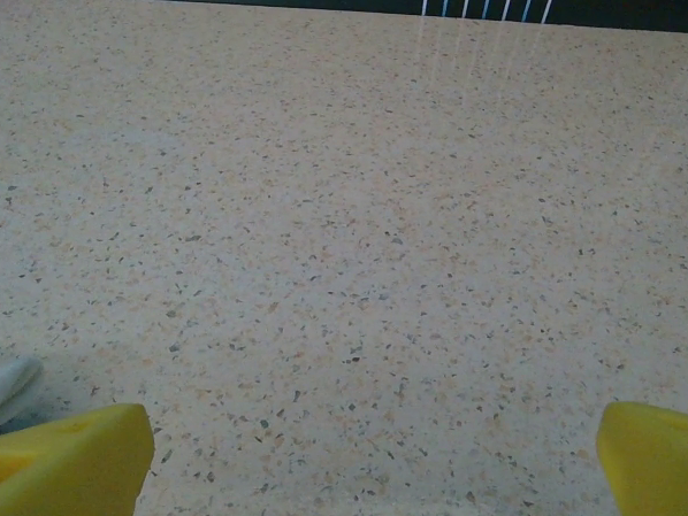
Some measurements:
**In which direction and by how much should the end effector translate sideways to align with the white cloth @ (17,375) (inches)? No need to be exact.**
left: 4

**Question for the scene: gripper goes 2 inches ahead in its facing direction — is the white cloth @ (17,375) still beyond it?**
No.

